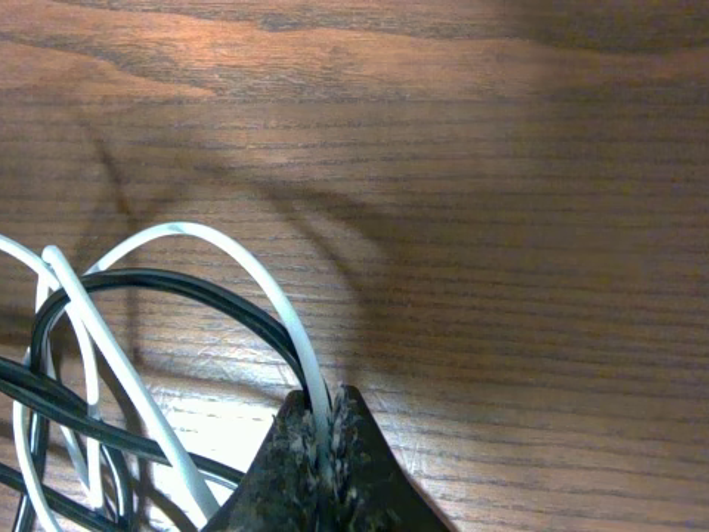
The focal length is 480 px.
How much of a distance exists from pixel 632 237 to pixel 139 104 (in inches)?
5.68

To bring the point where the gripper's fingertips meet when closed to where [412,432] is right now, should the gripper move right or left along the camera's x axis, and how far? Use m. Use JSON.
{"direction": "right", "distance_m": 0.025}

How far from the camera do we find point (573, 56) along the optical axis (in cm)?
13.3

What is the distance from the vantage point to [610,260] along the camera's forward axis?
5.21 inches

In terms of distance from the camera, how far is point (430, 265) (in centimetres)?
13.5

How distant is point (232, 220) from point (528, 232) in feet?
0.27

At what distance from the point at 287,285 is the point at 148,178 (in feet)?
0.18

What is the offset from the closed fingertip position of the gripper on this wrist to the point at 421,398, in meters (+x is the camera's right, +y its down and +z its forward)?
(0.027, 0.002, 0.040)

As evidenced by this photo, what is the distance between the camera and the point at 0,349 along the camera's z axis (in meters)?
0.14

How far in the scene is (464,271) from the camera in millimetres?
134

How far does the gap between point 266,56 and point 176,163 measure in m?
0.04

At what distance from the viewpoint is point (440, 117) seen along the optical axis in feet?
0.44

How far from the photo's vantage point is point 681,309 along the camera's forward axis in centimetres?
13.1

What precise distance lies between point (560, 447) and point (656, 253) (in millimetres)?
57

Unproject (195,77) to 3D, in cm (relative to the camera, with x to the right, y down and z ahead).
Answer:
(-4.8, -5.6, 13.9)

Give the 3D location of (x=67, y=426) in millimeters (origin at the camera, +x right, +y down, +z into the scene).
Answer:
(-81, 45, 127)

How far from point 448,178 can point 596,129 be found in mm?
40

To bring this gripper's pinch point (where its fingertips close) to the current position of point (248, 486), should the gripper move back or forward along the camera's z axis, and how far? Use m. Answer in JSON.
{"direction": "back", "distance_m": 0.036}

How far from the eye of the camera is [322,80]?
137mm

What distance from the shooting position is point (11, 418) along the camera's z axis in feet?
0.46

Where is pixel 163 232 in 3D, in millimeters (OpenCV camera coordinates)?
(-57, -10, 137)

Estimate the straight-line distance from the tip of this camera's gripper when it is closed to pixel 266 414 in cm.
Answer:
4.6
